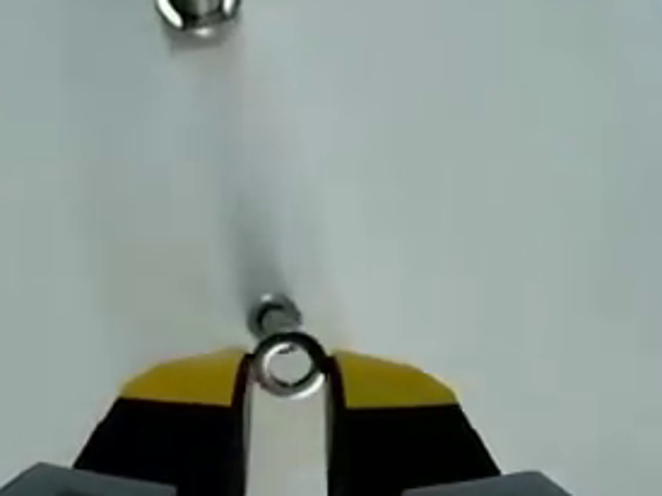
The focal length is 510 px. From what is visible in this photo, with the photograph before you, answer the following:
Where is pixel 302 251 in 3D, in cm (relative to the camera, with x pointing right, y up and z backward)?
(-1.1, -0.1, -20.1)

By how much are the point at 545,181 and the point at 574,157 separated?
0.022m

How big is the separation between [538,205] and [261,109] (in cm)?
13.0

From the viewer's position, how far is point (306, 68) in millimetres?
206

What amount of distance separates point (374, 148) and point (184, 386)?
14.3 cm

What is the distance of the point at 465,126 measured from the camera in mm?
216

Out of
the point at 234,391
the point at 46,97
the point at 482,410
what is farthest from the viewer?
the point at 482,410

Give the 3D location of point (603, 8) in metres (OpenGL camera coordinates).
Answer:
(0.159, 0.123, -0.237)

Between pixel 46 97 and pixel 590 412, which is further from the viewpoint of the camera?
pixel 590 412

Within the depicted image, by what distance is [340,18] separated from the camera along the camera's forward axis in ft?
0.688

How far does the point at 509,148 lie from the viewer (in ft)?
0.718

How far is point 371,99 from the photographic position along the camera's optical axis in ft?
0.687

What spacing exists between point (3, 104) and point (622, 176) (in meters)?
0.296

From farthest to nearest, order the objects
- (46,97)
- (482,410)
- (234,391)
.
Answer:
(482,410)
(46,97)
(234,391)

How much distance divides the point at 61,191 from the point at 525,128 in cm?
20.5

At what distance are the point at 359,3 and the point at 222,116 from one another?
3.24 inches

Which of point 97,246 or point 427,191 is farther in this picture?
point 427,191

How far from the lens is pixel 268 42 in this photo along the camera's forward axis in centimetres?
20.4

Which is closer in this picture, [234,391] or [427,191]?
[234,391]

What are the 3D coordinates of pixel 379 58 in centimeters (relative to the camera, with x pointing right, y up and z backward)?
(2.2, 8.1, -21.1)

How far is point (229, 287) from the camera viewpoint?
0.195 metres

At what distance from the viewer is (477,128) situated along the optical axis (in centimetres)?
21.7

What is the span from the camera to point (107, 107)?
7.51 inches
